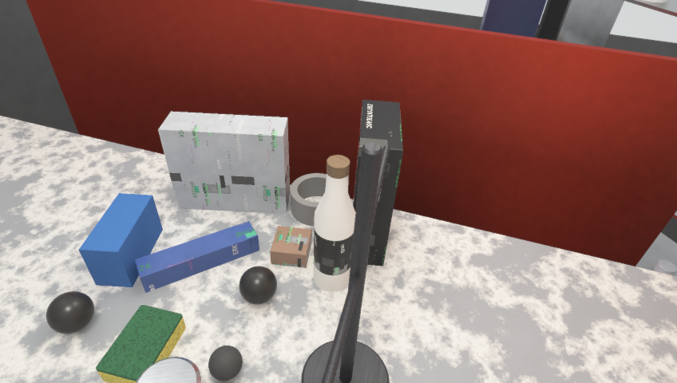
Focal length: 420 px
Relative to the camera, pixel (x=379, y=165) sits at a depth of 32 cm.
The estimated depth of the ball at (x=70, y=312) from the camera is 55 cm.
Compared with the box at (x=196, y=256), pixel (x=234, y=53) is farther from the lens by 39 cm.
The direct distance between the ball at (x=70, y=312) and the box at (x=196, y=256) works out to 18 cm.
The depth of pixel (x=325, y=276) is 64 cm.
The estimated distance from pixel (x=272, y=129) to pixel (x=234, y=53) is 45 cm.
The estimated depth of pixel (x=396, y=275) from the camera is 69 cm.
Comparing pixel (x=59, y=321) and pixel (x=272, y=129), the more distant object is pixel (x=272, y=129).
